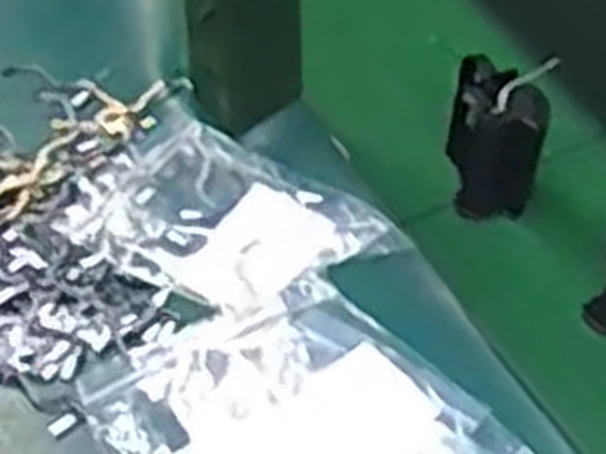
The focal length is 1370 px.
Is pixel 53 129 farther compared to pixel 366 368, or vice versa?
pixel 53 129

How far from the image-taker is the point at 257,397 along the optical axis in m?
0.593

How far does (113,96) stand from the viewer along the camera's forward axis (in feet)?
2.382

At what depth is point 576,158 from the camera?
27.74 inches

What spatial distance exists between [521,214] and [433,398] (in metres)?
0.127

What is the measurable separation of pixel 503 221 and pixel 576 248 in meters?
0.038

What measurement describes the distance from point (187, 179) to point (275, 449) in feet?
0.524

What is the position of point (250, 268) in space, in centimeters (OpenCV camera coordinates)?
(-2.4, 2.0, 64.2)

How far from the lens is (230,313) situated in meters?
0.615

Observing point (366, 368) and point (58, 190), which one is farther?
point (58, 190)

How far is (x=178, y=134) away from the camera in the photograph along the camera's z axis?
70.1cm

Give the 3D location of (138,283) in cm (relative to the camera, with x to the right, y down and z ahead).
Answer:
(-7.6, 2.6, 64.2)

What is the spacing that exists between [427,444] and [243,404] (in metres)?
0.082

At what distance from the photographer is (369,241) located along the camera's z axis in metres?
0.641

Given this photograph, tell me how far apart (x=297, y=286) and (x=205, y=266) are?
0.150 feet

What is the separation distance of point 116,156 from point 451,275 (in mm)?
176

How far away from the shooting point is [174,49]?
0.729 meters

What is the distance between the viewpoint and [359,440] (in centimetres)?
58.2

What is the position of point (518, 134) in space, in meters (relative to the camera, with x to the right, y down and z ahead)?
(0.104, -0.044, 0.656)

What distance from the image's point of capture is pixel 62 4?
806 mm
